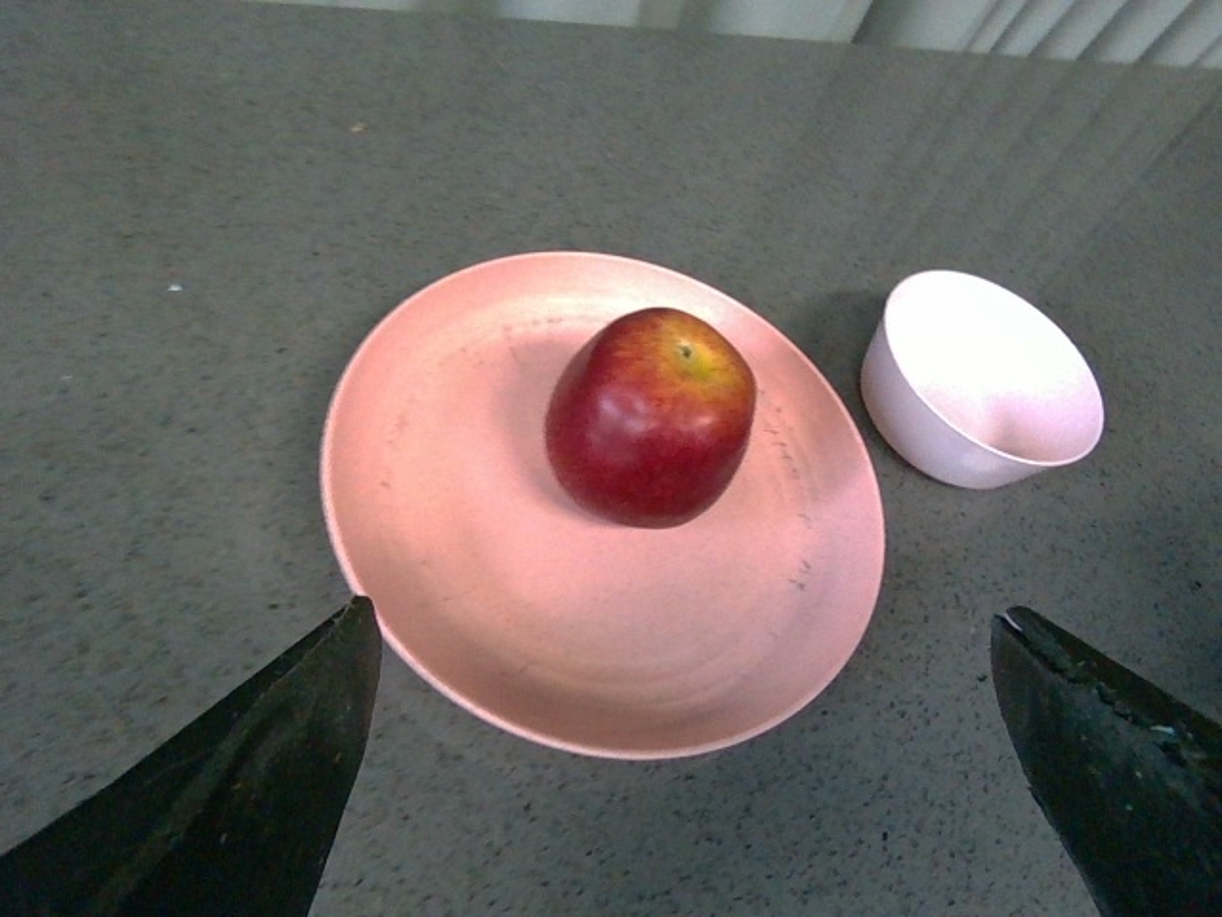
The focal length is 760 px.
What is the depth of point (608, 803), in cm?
25.5
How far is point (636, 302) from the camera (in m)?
0.365
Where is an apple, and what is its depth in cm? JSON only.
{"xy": [652, 409], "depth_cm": 25.8}
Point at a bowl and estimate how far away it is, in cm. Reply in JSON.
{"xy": [978, 390], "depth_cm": 41.7}
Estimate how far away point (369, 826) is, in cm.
23.3
